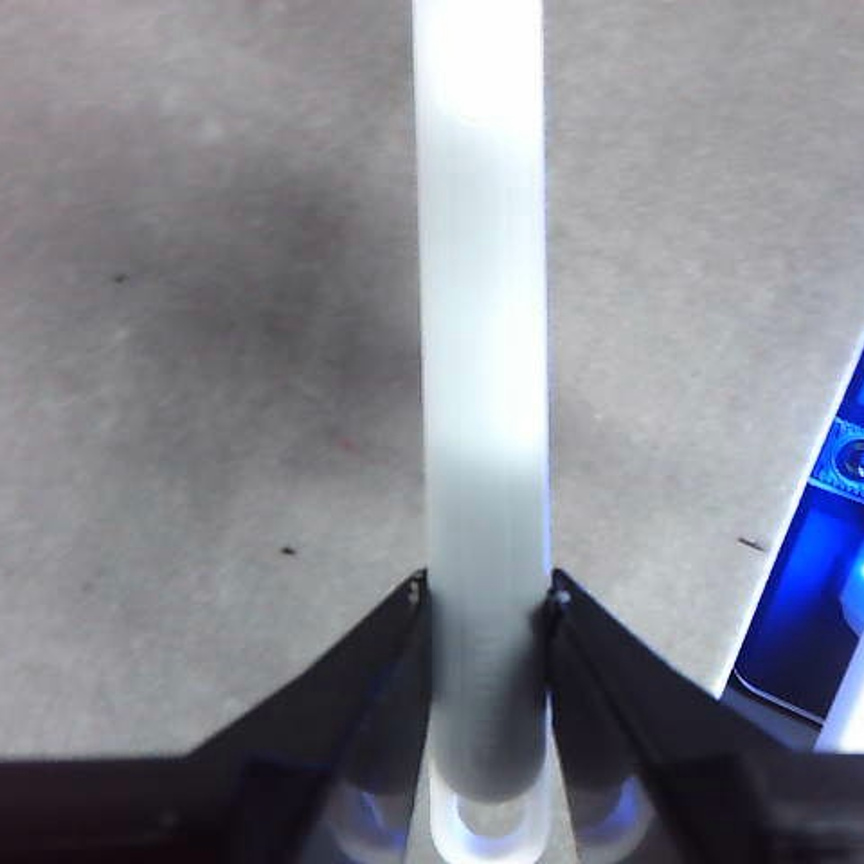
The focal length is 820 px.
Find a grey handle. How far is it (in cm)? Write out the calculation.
Pixel: (479, 414)
Endpoints: (423, 432), (547, 430)
Size in the image = √((547 − 423)² + (432 − 430)²) = 124 px
Real size ≈ 1.8 cm
Depth = focal length × real size / size in the image = 820 × 1.8 / 124 = 11.9 cm
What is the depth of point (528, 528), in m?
0.115
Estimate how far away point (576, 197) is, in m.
0.278
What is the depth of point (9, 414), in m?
0.309
